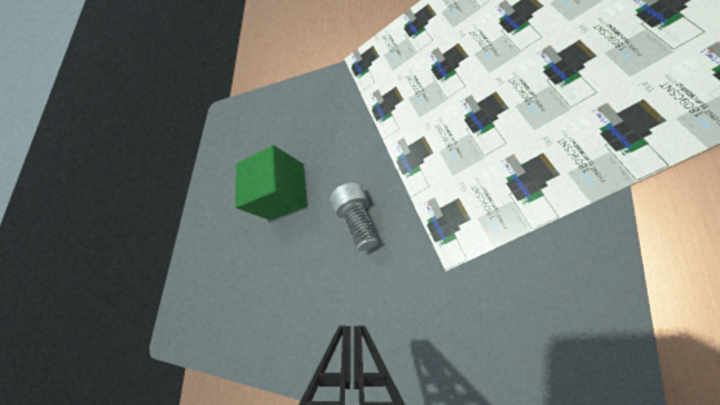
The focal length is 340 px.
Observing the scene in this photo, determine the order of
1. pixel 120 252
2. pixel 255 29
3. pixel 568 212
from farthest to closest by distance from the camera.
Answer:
pixel 120 252
pixel 255 29
pixel 568 212

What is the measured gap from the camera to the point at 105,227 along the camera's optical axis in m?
2.20

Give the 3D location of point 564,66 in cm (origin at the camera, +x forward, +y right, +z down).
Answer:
(21.0, 12.6, -8.4)

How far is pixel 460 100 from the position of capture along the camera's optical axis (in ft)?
0.78

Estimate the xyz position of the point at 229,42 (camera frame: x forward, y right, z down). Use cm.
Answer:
(213.8, -84.3, -103.5)

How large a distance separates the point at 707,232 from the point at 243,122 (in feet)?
1.17

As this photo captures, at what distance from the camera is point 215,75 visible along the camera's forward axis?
6.887 feet

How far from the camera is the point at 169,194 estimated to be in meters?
1.95

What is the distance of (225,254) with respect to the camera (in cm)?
30.5

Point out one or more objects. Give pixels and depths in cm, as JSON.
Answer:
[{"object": "cube", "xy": [270, 184], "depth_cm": 24.5}, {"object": "bolt", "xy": [354, 214], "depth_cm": 22.9}]

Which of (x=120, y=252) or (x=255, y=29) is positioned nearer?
(x=255, y=29)

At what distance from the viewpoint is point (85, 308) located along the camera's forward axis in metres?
2.02

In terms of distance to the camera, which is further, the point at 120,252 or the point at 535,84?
the point at 120,252

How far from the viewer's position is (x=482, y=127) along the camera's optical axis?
0.733ft

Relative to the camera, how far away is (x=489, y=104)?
0.23 meters

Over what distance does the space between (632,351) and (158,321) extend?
36.3cm

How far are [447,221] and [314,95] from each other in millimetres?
177

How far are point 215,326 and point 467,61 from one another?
292mm
